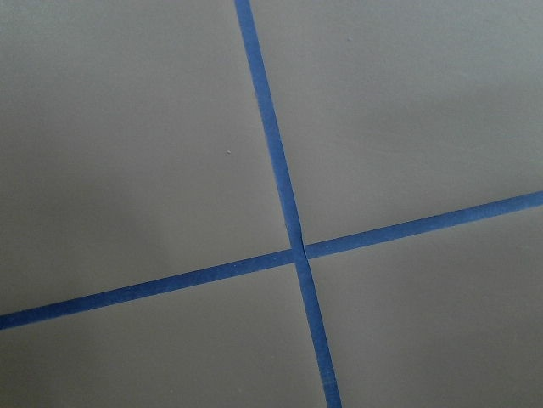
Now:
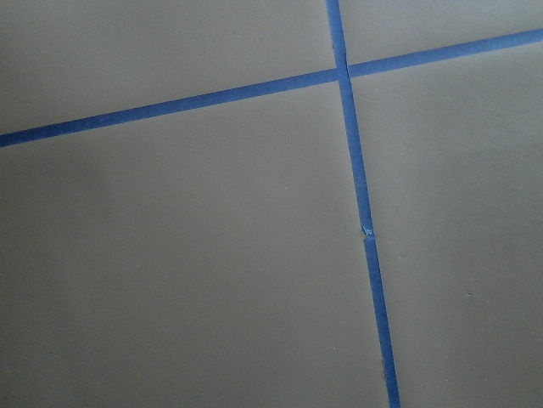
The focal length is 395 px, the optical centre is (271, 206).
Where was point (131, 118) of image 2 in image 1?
[51, 315]
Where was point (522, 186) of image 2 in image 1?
[518, 373]
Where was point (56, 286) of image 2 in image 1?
out of view
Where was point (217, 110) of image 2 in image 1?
[153, 301]
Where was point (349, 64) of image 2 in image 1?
[306, 243]
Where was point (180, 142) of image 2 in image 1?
[110, 341]
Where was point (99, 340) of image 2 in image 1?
out of view
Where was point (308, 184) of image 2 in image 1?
[266, 384]
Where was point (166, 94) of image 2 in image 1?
[92, 286]
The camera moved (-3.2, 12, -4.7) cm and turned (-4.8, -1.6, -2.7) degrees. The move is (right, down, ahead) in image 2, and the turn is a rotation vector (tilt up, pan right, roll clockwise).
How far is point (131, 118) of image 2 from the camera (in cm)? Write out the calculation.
Match in image 1: (51, 315)
Lens distortion: small
Without the rotation = (51, 315) rotated by (4.8, 1.6, 2.7) degrees = (65, 269)
Disparity in y = 269 - 118 = 151 px
Pixels from centre = 269 - 206 = 63 px
Depth = (focal length * move down - pixels from centre * move ahead) / disparity = (395 * 12 - 63 * (-4.7)) / 151 = (4740 - (-296.1)) / 151 = 5036.1 / 151 = 33.4 cm
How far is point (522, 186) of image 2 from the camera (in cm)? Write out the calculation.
Match in image 1: (518, 373)
Lens distortion: small
Without the rotation = (518, 373) rotated by (4.8, 1.6, 2.7) degrees = (518, 349)
Disparity in y = 349 - 186 = 163 px
Pixels from centre = 349 - 206 = 143 px
Depth = (focal length * move down - pixels from centre * move ahead) / disparity = (395 * 12 - 143 * (-4.7)) / 163 = (4740 - (-672.1)) / 163 = 5412.1 / 163 = 33.2 cm
